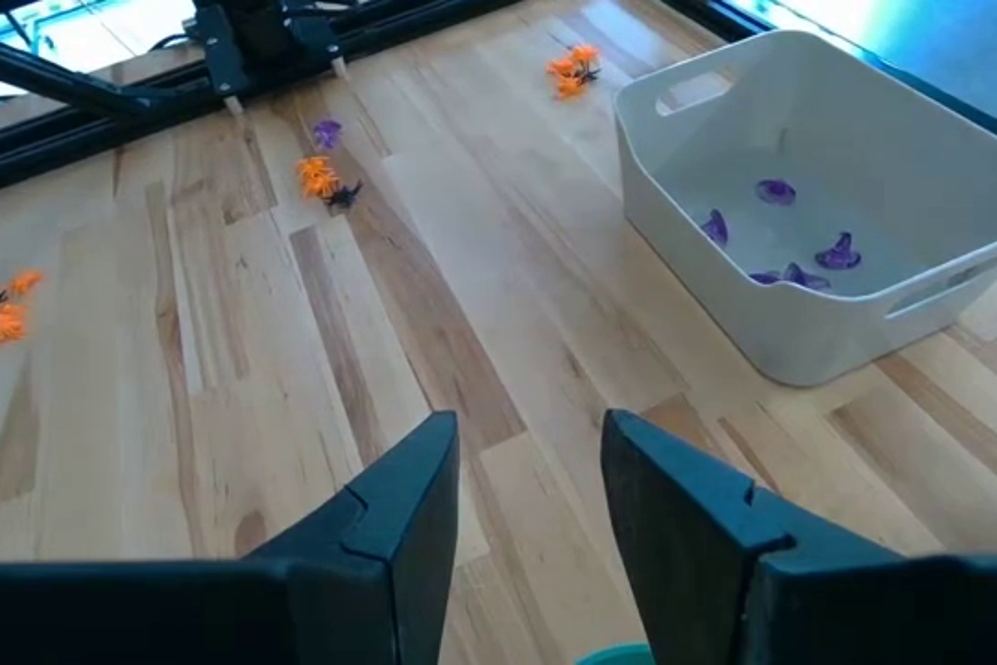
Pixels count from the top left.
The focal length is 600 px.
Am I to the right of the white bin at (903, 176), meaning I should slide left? no
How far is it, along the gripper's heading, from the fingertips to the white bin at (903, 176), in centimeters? 25.1cm more.
